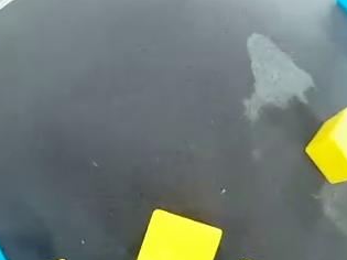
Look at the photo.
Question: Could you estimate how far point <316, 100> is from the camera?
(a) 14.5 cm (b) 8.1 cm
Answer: a

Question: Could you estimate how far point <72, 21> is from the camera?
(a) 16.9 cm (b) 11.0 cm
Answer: a

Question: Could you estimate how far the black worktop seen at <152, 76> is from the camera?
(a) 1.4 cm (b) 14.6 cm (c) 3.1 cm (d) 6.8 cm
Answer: b

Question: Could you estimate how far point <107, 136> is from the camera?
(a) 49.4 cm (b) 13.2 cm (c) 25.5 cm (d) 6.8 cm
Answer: b

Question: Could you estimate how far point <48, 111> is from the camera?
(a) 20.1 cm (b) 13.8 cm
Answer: b

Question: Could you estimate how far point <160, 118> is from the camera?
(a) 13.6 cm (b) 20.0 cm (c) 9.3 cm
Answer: a

